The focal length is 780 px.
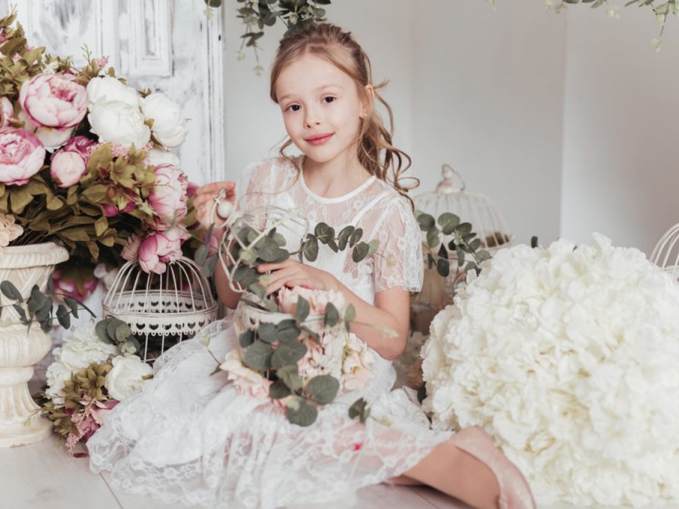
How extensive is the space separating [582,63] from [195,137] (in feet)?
7.04

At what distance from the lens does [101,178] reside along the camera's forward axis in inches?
81.5

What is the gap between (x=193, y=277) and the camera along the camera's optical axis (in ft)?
8.77

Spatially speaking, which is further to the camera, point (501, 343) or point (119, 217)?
point (119, 217)

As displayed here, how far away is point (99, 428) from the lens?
2.01 meters

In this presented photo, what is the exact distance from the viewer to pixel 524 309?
1.87m

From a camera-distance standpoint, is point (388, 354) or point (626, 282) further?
point (388, 354)

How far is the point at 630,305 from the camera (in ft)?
5.92

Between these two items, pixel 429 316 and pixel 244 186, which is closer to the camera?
pixel 244 186

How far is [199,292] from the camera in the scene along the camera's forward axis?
2.63 m

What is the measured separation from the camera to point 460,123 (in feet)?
16.1

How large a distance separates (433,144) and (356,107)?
9.73 feet

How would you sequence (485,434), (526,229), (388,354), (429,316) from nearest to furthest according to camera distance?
(485,434)
(388,354)
(429,316)
(526,229)

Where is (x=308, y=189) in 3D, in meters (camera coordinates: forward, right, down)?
(2.41, -0.09, -0.20)

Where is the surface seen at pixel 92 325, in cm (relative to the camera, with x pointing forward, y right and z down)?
(231, -73, 21)

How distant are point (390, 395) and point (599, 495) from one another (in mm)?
612

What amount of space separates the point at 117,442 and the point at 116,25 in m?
1.42

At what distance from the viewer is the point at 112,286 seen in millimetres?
2464

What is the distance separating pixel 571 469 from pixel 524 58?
2.99 meters

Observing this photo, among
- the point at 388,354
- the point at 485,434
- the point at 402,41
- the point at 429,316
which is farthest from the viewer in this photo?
the point at 402,41

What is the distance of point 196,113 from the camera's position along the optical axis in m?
2.76

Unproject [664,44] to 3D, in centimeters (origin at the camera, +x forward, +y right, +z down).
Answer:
(341, 142, -92)

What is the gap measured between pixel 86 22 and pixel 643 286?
75.6 inches
